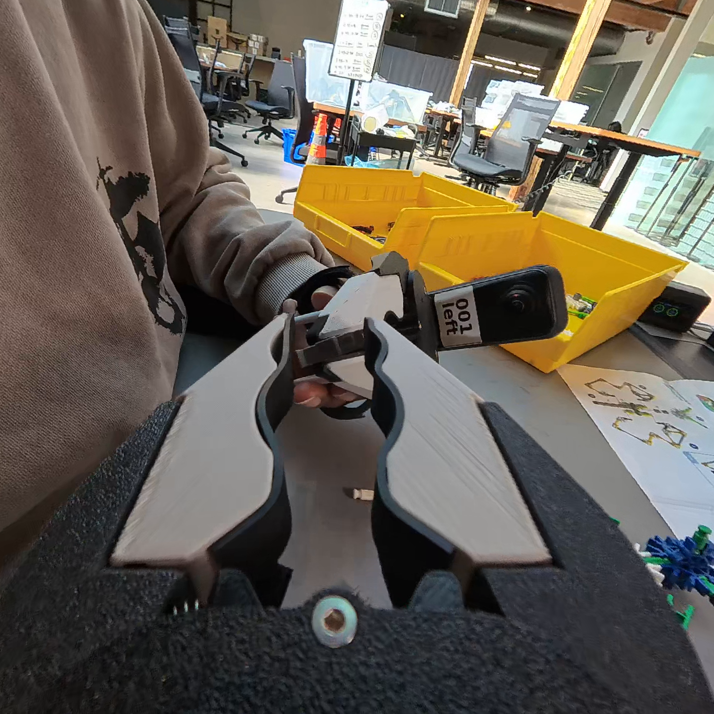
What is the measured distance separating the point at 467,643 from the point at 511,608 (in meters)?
0.01

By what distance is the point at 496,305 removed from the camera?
10.51 inches

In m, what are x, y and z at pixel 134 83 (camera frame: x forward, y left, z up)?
(0.258, 0.146, 0.178)

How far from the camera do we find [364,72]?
2038mm

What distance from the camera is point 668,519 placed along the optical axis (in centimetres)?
30.3

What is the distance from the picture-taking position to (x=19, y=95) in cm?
16.6

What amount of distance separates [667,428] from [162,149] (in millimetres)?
510

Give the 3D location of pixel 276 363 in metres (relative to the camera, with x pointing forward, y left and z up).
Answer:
(0.108, 0.022, -0.002)

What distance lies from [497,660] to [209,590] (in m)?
0.04

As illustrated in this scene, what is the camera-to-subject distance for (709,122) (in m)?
4.56

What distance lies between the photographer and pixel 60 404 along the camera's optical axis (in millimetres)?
173

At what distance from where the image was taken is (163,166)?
0.32m

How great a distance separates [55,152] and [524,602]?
24.2 cm

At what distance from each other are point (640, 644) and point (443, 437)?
42 millimetres

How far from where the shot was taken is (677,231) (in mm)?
4918

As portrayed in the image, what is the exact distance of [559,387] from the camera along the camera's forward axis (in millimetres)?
426

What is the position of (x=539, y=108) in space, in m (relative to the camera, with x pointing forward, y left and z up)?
(3.327, -1.424, 1.970)

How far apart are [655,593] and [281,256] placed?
12.71 inches
